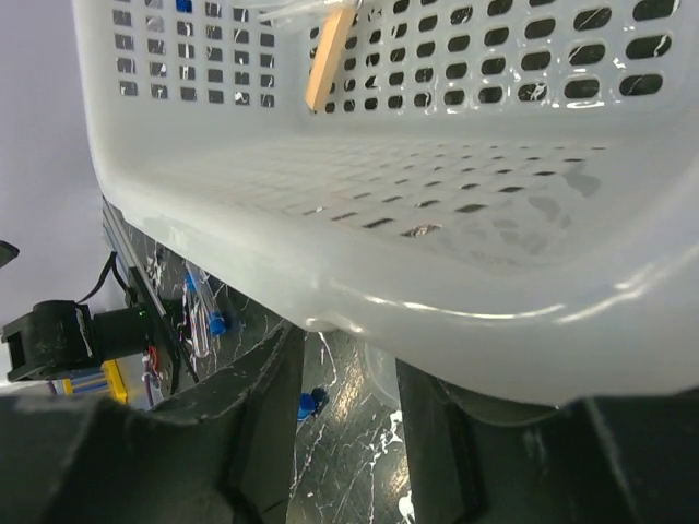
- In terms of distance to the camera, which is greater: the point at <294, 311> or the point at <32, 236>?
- the point at <32, 236>
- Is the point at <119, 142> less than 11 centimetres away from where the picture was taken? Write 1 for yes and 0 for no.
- 0
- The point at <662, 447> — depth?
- 3 centimetres
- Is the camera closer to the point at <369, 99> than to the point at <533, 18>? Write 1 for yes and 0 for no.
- 0
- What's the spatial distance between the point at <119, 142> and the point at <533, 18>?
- 18 centimetres
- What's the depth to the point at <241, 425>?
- 6 centimetres
